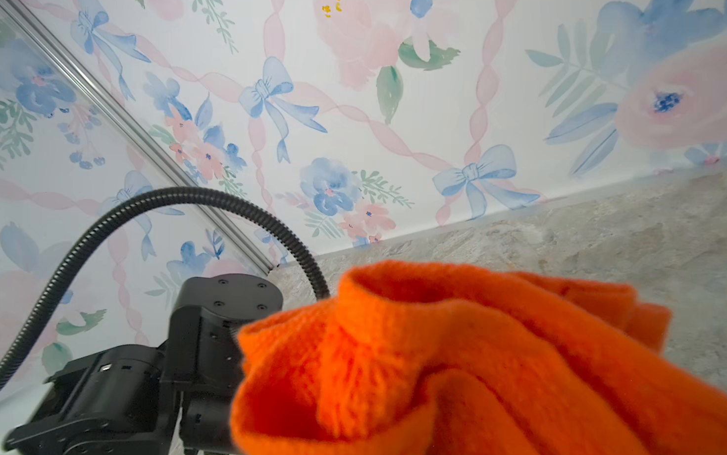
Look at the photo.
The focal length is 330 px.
[request] Estimate how far from the lens pixel (62, 83) is. [centimeters] Just the number.
[reply] 74.8
[request] From the camera's point of view, which is nearer: pixel (178, 49) or pixel (595, 148)?
[reply] pixel (595, 148)
[request] What's the depth of pixel (101, 132) in this frame, in centimeters? Just the number.
[reply] 78.6
[request] Which is the more distant of pixel (675, 310) and pixel (54, 232)?
[reply] pixel (54, 232)
[request] Report the point-to-point distance between pixel (595, 148) and pixel (54, 232). [centimeters] Just the number.
[reply] 100.0
[request] Is the gap between the camera and pixel (43, 165) smaller than 100 centimeters? (Y/N)
[reply] Y
[request] Estimate the true distance between pixel (675, 310) and pixel (62, 83). [centimeters] Just the number.
[reply] 113.1
